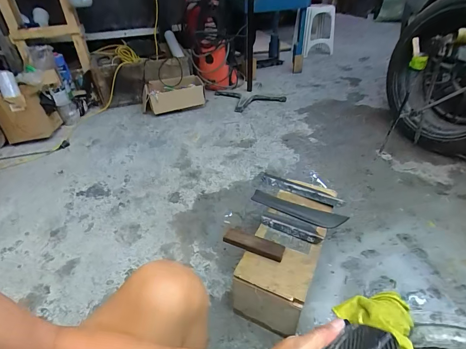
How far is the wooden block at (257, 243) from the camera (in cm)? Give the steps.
Opposite edges: (224, 234), (283, 255)
Physical span ≈ 16.7 cm
Span in pixels = √((283 - 224)² + (255 - 234)²) = 63 px
Focal length ≈ 280 px
Depth = focal length · physical span / span in pixels = 280 · 16.7 / 63 = 74.2 cm
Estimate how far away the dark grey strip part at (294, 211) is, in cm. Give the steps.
Opposite edges: (252, 196), (342, 223)
Physical span ≈ 29.0 cm
Span in pixels = √((342 - 252)² + (223 - 196)²) = 94 px
Depth = focal length · physical span / span in pixels = 280 · 29.0 / 94 = 86.4 cm
